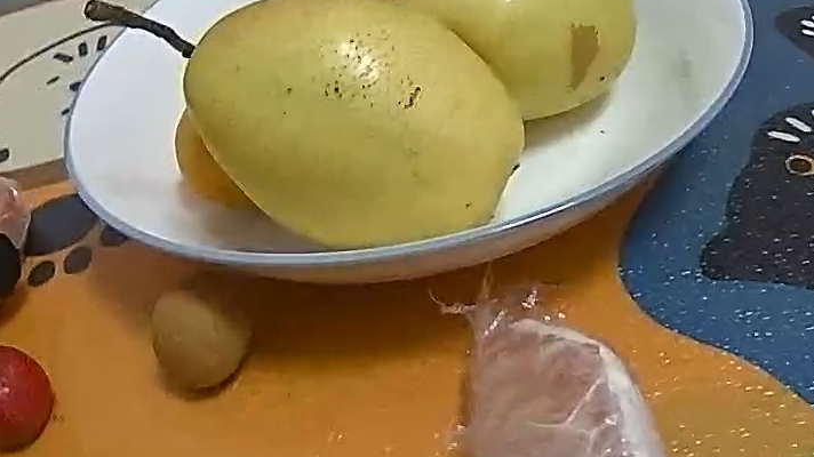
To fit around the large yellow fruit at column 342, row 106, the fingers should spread 57 millimetres.
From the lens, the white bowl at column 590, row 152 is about 245 millimetres away.
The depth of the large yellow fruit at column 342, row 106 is 173 millimetres.
